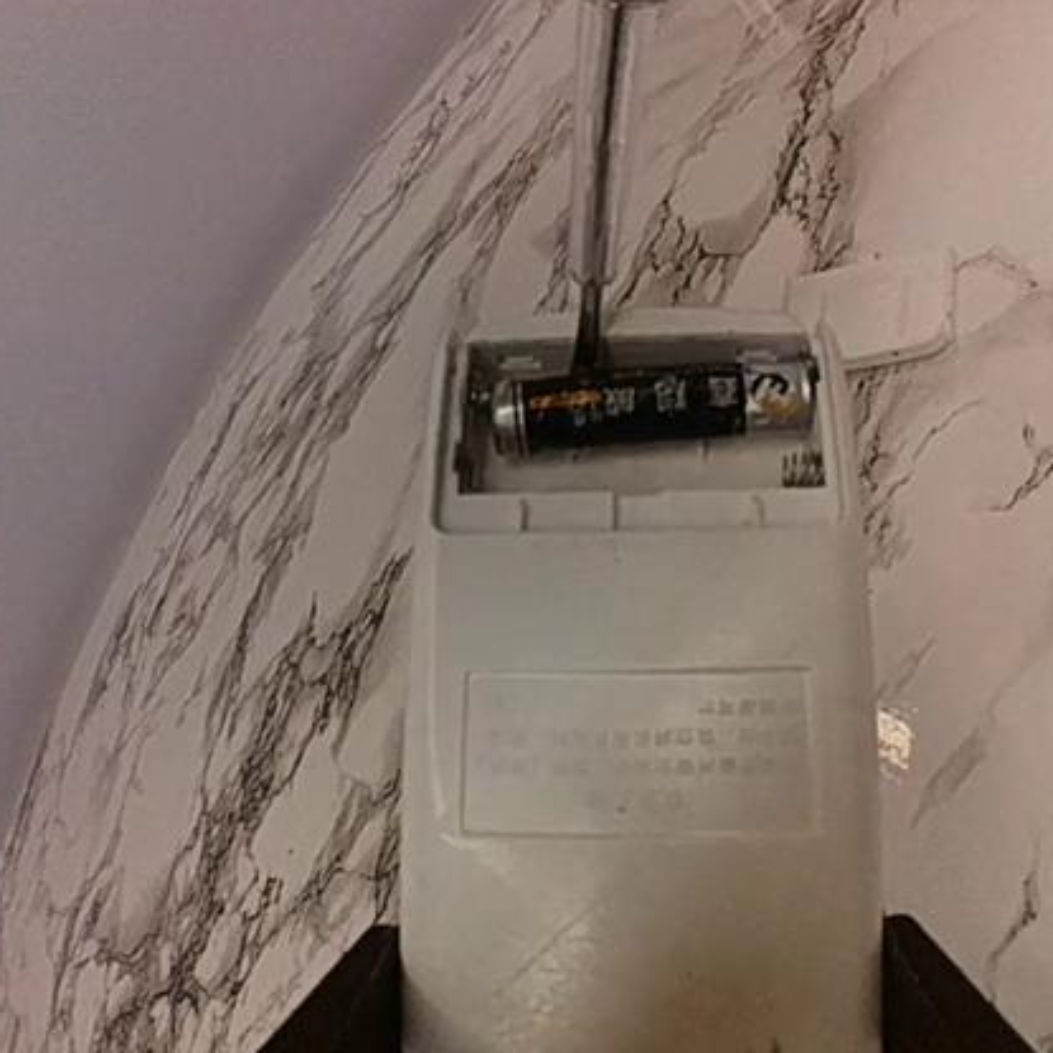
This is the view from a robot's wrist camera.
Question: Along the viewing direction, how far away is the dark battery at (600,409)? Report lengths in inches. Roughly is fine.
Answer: The camera is 4 in from the dark battery at (600,409).

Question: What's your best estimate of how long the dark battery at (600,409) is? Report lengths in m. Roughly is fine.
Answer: My estimate is 0.04 m.

